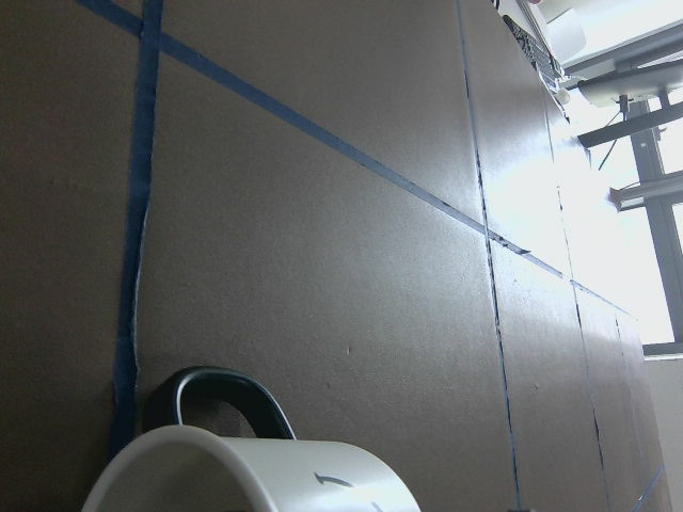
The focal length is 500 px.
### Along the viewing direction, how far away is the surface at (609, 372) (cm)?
~95.6 centimetres

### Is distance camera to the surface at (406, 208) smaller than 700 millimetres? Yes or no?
Yes

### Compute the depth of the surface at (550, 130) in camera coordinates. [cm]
~92.8 centimetres

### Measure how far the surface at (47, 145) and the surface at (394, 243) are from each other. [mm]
~240 millimetres

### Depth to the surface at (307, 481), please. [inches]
~6.0 inches

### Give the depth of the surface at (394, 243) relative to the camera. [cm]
~36.6 centimetres

